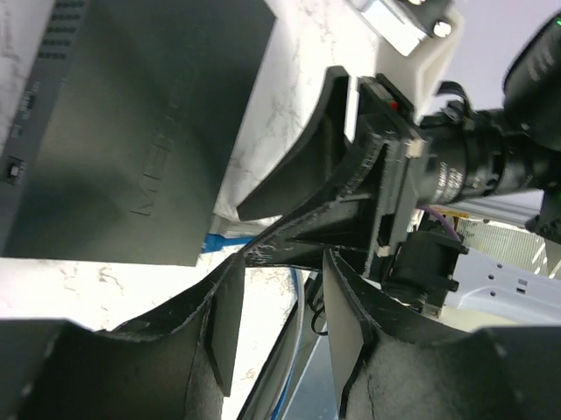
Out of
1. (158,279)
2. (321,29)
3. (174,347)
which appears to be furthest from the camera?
(321,29)

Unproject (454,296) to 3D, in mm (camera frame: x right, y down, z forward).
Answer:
(188, 95, 381)

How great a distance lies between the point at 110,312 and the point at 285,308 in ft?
0.75

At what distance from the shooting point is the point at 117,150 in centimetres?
14.2

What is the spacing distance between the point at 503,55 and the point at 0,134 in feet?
1.90

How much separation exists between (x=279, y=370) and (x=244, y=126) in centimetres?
29.7

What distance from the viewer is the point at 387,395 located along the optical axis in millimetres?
60

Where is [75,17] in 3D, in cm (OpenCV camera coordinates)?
(-7.5, -7.0, 12.2)

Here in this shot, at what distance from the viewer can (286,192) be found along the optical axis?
0.24 meters

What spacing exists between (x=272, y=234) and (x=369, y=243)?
0.185ft

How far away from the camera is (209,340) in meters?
0.08

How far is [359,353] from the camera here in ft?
0.23

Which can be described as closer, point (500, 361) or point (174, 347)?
point (500, 361)

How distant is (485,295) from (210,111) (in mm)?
349

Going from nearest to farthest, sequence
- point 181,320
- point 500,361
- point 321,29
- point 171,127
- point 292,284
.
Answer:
point 500,361
point 181,320
point 171,127
point 321,29
point 292,284

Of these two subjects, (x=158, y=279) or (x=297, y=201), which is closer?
(x=158, y=279)

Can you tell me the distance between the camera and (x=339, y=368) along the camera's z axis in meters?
0.10

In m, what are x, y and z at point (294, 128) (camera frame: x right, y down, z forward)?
(0.008, -0.075, 0.307)

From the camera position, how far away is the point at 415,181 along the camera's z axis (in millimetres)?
178

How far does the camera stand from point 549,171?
201 millimetres

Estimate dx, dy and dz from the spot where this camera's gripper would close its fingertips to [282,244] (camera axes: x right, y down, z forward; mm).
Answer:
(0, 1, 59)

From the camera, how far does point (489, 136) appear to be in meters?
0.19

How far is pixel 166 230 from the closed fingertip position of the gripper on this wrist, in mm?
65

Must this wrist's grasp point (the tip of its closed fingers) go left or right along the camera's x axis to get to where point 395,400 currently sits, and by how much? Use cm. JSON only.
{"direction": "right", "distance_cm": 2.0}

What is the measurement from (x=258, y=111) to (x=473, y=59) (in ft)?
1.37

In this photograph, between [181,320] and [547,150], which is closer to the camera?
[181,320]

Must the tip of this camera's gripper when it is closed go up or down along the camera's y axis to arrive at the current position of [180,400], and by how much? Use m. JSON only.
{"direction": "down", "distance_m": 0.017}
